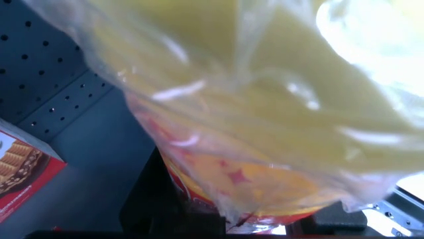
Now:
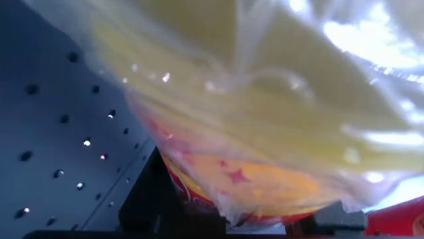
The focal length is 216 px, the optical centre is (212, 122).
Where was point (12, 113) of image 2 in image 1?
out of view
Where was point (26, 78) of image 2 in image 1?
out of view
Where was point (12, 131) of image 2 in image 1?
out of view
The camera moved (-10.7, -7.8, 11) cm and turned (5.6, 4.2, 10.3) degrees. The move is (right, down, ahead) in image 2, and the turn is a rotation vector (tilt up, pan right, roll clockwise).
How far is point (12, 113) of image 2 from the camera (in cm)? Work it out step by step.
In image 1: out of view, so can't triangulate
Depth ≈ 9.1 cm
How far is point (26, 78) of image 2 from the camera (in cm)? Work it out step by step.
In image 1: out of view, so can't triangulate
Depth ≈ 9.1 cm
